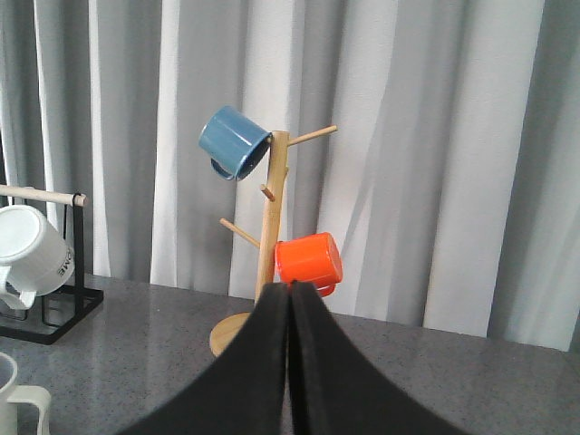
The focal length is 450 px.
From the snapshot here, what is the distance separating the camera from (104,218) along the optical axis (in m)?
0.739

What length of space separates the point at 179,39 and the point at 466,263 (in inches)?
20.65

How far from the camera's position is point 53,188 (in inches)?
29.52

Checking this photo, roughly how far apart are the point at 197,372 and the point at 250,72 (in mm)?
419

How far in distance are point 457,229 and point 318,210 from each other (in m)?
0.206

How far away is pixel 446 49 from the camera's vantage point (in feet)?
2.027

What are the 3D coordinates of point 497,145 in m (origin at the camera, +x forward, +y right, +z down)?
(0.610, 0.286, -0.083)

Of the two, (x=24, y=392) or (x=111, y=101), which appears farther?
(x=111, y=101)

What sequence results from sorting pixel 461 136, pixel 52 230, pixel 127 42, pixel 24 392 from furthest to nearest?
pixel 127 42, pixel 461 136, pixel 52 230, pixel 24 392

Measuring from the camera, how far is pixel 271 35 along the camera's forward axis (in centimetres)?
64.1

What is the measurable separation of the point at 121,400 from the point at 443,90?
0.564m

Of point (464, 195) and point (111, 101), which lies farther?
point (111, 101)

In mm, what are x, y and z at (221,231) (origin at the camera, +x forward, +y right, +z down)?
(743, -109, 41)

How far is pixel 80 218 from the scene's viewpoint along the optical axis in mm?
594

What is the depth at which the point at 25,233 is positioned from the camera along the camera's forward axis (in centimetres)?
52.3

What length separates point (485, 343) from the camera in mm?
671

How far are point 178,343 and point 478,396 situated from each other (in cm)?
38.3

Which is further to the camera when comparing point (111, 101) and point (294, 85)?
point (111, 101)

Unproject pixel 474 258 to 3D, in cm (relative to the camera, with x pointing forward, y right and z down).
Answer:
(65.7, 27.4, 7.6)

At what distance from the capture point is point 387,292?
0.702 m

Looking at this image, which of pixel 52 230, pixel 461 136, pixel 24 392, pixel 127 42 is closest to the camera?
pixel 24 392

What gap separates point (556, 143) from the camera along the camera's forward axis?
615 millimetres

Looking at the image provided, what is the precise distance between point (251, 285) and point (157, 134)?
283 mm
